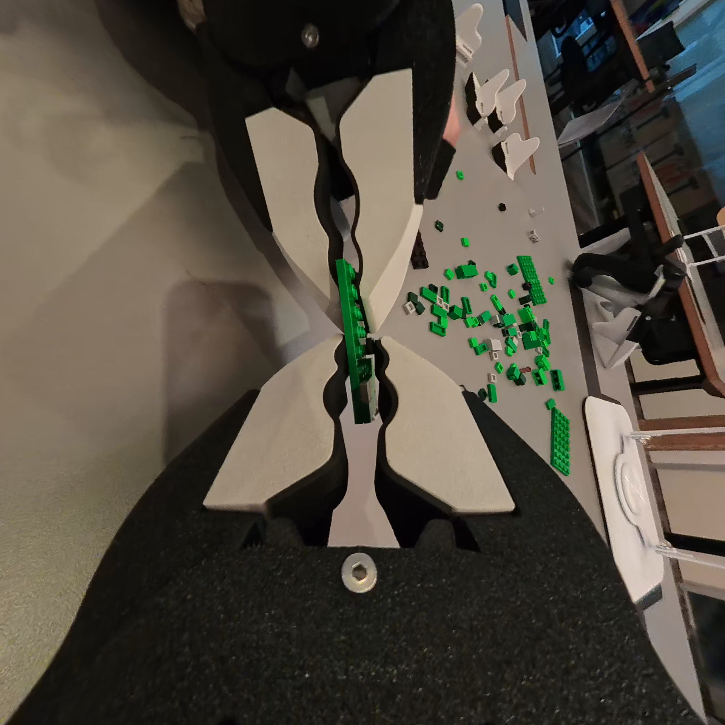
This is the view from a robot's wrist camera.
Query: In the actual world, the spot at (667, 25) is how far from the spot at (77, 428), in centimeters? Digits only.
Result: 426.1
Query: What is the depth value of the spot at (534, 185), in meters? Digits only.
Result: 0.561
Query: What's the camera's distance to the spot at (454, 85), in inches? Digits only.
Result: 17.8
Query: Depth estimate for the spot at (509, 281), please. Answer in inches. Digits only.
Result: 13.6
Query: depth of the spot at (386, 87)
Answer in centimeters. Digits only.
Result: 10.4
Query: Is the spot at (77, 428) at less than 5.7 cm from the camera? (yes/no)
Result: no
